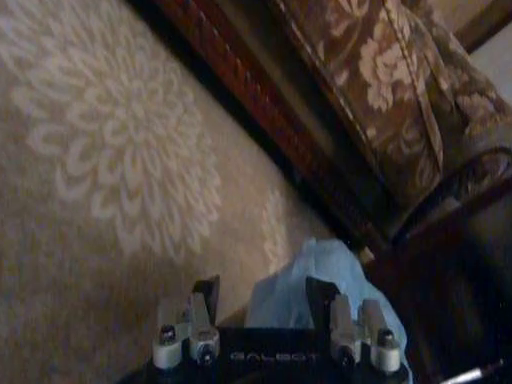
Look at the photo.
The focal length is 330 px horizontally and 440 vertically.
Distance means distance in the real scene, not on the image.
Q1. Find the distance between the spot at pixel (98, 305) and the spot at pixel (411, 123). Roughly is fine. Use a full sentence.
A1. Going straight from the spot at pixel (98, 305) to the spot at pixel (411, 123) covers 84 centimeters.

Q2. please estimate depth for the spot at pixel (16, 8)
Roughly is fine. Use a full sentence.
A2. Measured from the camera, the spot at pixel (16, 8) is 44 centimeters away.

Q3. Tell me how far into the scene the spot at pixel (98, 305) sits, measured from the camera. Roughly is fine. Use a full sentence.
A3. By my estimate, the spot at pixel (98, 305) is 39 centimeters from the camera.

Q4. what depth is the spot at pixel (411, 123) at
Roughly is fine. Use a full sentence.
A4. From the viewpoint of this photo, the spot at pixel (411, 123) is 90 centimeters away.

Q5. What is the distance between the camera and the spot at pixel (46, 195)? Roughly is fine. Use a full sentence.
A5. In this image, the depth of the spot at pixel (46, 195) is roughly 38 centimeters.

